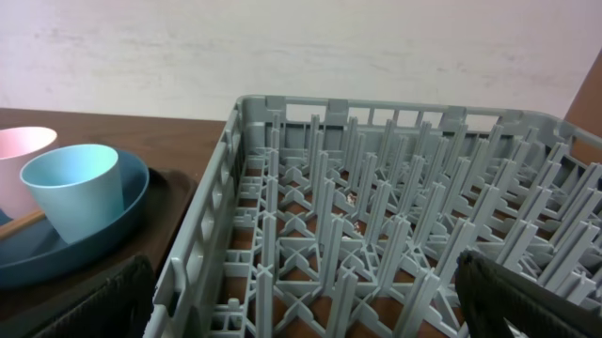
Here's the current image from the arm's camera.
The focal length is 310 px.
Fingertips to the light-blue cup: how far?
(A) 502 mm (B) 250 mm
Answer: B
